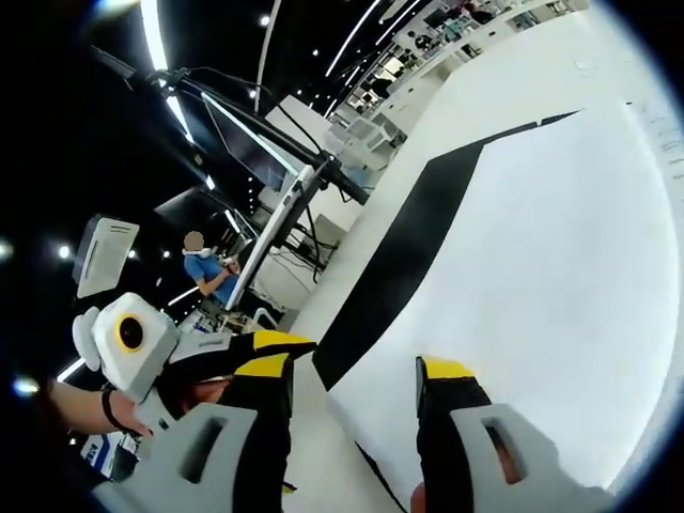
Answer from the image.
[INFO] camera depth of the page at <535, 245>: 10 cm
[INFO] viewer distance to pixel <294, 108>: 380 cm
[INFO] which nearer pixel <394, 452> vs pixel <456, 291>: Pixel <394, 452>
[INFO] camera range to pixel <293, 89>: 386 cm
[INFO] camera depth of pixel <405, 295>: 18 cm
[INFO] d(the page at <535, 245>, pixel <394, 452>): 15 cm
